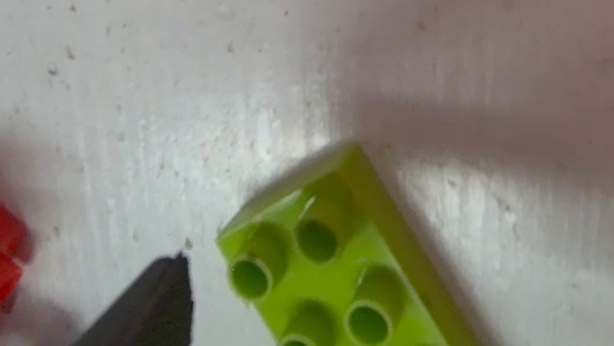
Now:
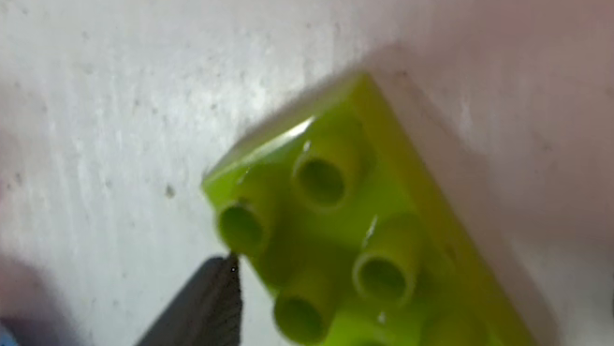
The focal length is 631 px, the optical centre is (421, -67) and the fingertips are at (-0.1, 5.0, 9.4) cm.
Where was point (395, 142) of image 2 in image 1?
[381, 204]
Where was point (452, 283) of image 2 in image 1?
[426, 328]
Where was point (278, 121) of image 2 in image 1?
[282, 185]
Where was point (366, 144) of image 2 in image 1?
[355, 207]
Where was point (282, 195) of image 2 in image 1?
[284, 251]
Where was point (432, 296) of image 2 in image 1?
[410, 339]
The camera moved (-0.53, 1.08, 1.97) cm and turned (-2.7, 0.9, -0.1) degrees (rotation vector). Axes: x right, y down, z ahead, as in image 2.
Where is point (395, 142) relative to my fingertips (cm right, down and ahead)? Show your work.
Match in image 1: (381, 204)
Lens distortion: small, but non-square pixels can throw off triangulation
Depth ≈ 9.7 cm
Right of the camera ≈ -0.4 cm
Down from the camera ≈ 3.0 cm
From the fingertips = (right, down, depth) − fingertips = (-0.4, 3.0, 9.7) − (-0.1, 5.0, 9.4) = (-0.3, -2.0, 0.3) cm
Between the fingers? maybe
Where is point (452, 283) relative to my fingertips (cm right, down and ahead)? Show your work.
Match in image 1: (426, 328)
Lens distortion: small
Without the rotation = (426, 328) rotated by (2.7, -0.9, 0.1) degrees = (415, 288)
Shift in x = 415 − 452 = -37 px
Pixels from centre = 415 − 421 = -6 px
Depth = (focal length × move right − pixels from centre × move ahead) / shift = (631 × (-0.53) − (-6) × 1.97) / (-37) = (-334.43 − (-11.82)) / (-37) = -322.61 / (-37) = 8.7 cm
Right of the camera ≈ 0.4 cm
Down from the camera ≈ 4.5 cm
From the fingertips = (right, down, depth) − fingertips = (0.4, 4.5, 8.7) − (-0.1, 5.0, 9.4) = (0.5, -0.5, -0.7) cm
Between the fingers? yes
